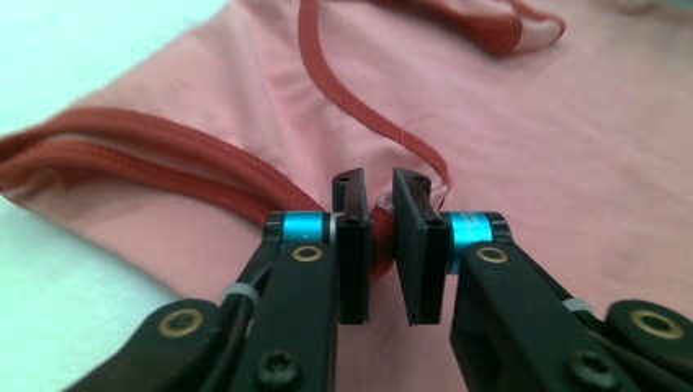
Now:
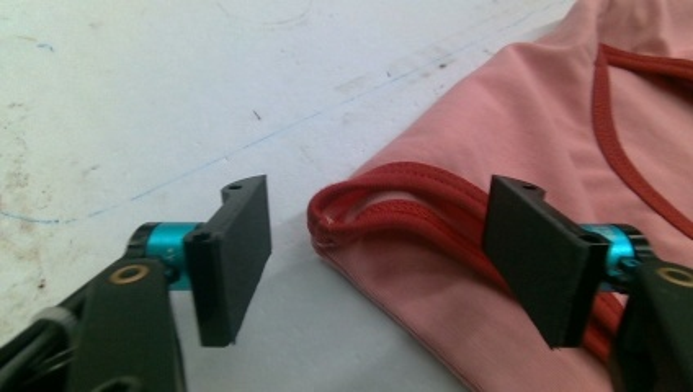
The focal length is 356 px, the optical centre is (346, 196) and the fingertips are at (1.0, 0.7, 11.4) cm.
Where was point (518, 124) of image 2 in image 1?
[221, 60]
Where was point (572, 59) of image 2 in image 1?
[279, 1]
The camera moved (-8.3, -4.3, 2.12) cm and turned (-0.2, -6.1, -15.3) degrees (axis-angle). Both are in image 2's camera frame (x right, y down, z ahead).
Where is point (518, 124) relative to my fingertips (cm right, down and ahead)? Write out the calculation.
In image 1: (221, 60)
Lens distortion: small
Without the rotation = (221, 60) rotated by (0.2, 6.1, 15.3) degrees = (301, 39)
Disparity in x = 301 - 518 = -217 px
Pixels from centre = 301 - 346 = -45 px
Depth = (focal length * move right - pixels from centre * move ahead) / disparity = (356 * (-8.3) - (-45) * 2.12) / (-217) = (-2954.8 - (-95.4)) / (-217) = -2859.4 / (-217) = 13.2 cm
Right of the camera = (x - centre x) * depth / focal length = (518 - 346) * 13.2 / 356 = 6.4 cm
Down from the camera = (y - centre y) * depth / focal length = (124 - 196) * 13.2 / 356 = -2.7 cm
From the fingertips = (right, down, depth) - fingertips = (6.4, -2.7, 13.2) - (1.0, 0.7, 11.4) = (5.4, -3.4, 1.8) cm
Would the fingertips close on that exact spot? no
